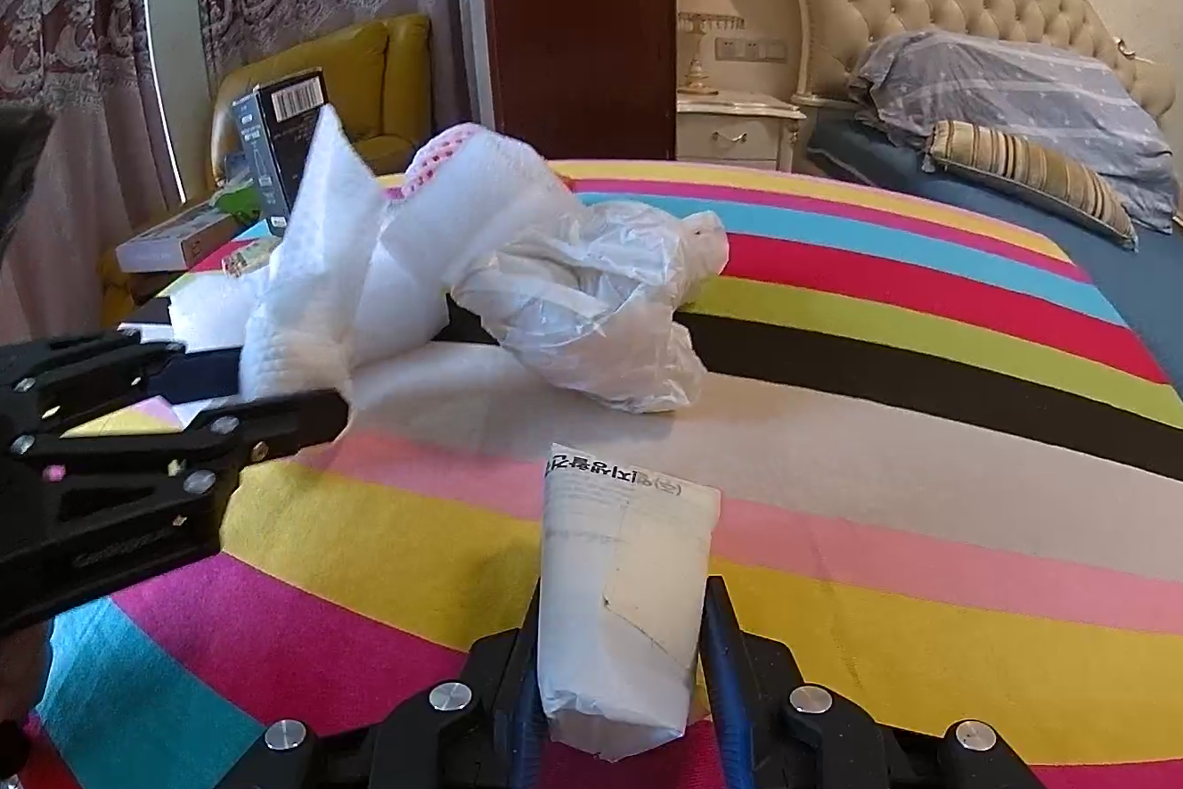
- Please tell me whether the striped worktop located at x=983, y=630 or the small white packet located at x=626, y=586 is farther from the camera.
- the striped worktop
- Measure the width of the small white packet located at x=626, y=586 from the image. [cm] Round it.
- roughly 3 cm
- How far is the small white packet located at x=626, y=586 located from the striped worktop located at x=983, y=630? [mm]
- roughly 100 mm
